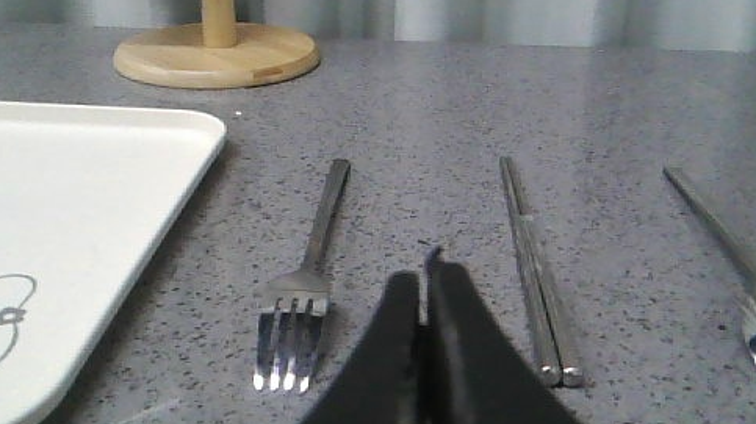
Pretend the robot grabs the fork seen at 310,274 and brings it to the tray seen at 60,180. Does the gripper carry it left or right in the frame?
Left.
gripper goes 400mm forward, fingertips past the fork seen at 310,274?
Yes.
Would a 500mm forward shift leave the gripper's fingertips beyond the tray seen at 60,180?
Yes.
